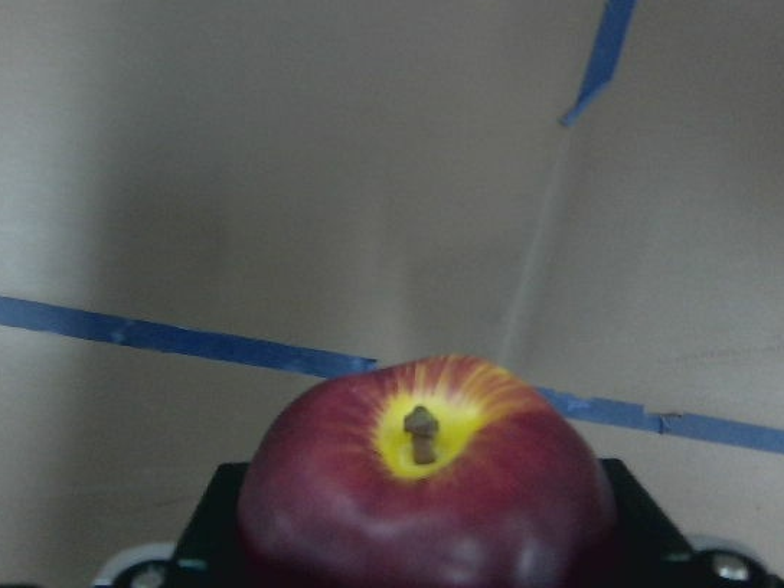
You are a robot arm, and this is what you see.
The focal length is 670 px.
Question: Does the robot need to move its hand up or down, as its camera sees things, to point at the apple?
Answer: up

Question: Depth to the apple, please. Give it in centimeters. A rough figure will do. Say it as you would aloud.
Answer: fourteen centimetres

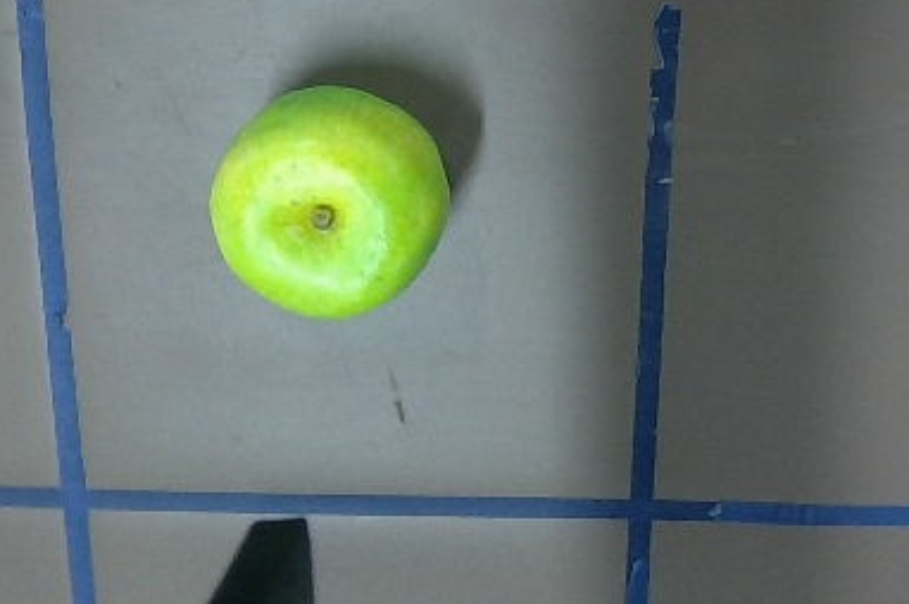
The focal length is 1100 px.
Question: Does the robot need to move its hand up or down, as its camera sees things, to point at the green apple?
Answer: up

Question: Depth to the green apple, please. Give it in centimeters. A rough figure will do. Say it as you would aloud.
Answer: thirty-seven centimetres

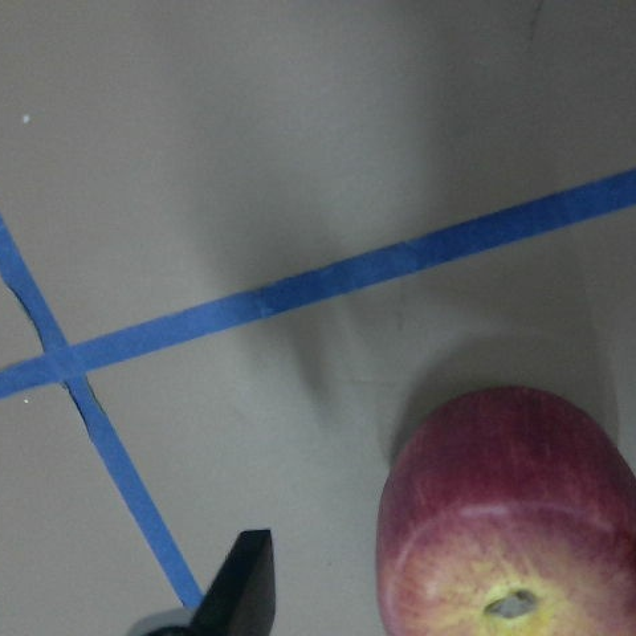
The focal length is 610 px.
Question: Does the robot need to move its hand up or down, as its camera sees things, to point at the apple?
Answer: up

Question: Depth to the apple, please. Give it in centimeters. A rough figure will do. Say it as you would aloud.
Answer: fourteen centimetres

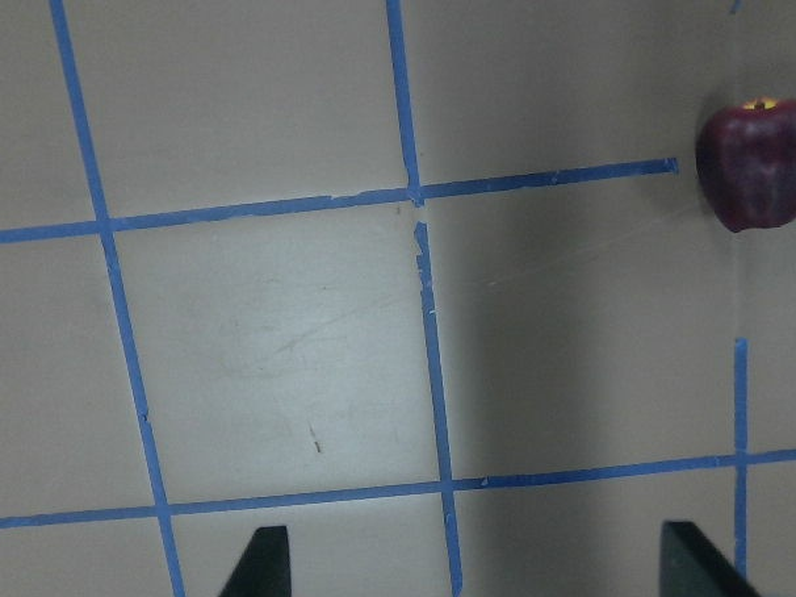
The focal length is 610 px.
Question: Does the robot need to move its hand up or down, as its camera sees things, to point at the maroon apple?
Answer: up

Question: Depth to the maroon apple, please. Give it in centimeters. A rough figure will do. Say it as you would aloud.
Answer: thirty-eight centimetres

